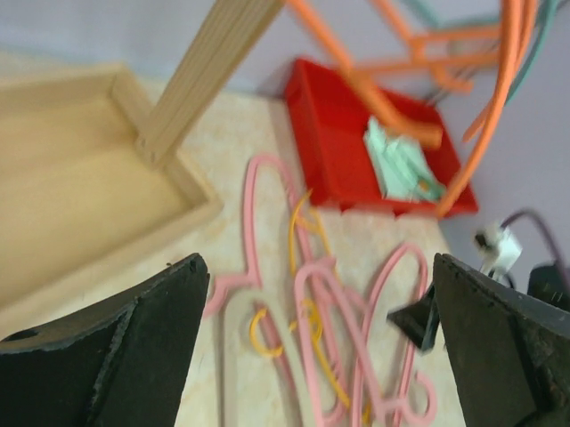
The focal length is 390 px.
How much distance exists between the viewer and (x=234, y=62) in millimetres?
363

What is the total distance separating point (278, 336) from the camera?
0.51 m

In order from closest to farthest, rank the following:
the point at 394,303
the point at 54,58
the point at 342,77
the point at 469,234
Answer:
the point at 54,58 < the point at 394,303 < the point at 342,77 < the point at 469,234

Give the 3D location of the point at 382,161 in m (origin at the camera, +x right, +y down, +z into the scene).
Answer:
(0.210, -0.112, 0.810)

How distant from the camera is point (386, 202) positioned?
671mm

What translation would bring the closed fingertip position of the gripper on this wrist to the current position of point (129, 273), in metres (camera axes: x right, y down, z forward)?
(-0.193, 0.050, 0.314)

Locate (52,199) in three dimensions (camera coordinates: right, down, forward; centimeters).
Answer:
(-25.7, -1.5, 44.9)

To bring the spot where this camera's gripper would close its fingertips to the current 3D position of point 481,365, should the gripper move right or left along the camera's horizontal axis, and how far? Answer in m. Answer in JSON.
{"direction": "right", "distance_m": 0.039}

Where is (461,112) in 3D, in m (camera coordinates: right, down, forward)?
(0.423, -0.242, 0.882)

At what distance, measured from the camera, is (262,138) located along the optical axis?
26.50 inches

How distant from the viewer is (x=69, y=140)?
19.20 inches

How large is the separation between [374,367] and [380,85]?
592mm

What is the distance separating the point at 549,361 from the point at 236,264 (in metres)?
0.49

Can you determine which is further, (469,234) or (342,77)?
(469,234)

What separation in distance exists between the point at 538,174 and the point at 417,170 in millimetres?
247

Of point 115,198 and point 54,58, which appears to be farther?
point 54,58

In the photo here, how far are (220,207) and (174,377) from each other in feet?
1.29

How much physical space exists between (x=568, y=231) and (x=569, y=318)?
0.80m

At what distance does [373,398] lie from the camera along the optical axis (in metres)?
0.53

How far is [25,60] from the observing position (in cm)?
51.3

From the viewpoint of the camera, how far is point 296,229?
2.045 ft

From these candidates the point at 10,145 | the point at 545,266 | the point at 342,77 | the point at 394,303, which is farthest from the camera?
the point at 342,77

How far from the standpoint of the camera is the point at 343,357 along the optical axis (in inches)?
22.15

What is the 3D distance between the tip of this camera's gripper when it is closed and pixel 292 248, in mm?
443

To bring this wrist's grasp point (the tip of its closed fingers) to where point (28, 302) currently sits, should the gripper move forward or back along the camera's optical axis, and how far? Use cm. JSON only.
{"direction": "forward", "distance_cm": 20.8}

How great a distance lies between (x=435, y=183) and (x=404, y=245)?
206 mm

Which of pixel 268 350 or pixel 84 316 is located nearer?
pixel 84 316
